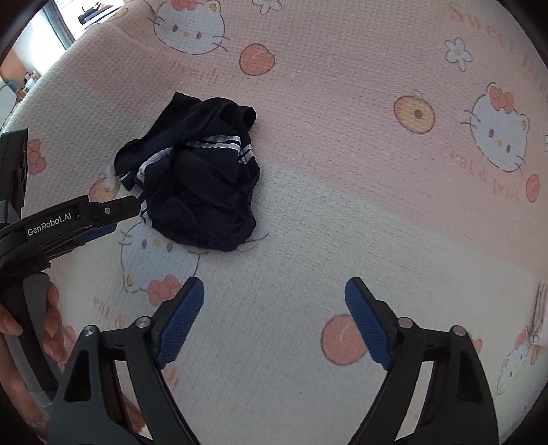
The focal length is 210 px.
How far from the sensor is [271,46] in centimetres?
22.1

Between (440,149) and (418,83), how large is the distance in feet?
0.312

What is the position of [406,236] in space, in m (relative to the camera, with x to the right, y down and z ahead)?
(0.145, 0.009, 0.197)

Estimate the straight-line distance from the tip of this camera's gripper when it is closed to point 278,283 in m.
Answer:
0.068

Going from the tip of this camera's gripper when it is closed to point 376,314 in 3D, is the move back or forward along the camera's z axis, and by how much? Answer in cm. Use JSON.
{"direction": "back", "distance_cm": 5.5}

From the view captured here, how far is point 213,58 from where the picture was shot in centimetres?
24.3

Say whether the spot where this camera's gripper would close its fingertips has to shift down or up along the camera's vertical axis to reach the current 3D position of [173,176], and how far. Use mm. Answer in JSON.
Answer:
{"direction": "up", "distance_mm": 89}

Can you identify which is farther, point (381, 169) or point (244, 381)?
point (381, 169)

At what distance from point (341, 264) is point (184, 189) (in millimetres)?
175

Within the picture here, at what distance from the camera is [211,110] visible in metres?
0.205

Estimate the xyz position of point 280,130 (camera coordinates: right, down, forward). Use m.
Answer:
(0.010, -0.124, 0.253)

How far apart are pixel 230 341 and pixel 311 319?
0.080 metres

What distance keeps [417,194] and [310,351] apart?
212 mm

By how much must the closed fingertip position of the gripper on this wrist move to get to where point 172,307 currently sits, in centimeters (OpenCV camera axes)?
(-4.5, -0.1, -4.9)

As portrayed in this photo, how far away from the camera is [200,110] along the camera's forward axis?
0.667 feet

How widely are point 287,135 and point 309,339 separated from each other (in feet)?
0.769

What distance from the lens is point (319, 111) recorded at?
9.72 inches

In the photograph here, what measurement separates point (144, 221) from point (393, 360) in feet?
0.897

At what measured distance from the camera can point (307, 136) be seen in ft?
0.807

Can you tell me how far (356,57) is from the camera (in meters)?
0.195

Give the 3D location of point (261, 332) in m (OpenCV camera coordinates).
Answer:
(-0.010, 0.098, 0.180)

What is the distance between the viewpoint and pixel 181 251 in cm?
21.3

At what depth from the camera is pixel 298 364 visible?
6.53 inches

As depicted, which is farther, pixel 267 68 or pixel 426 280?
pixel 267 68

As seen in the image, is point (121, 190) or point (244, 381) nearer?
point (244, 381)
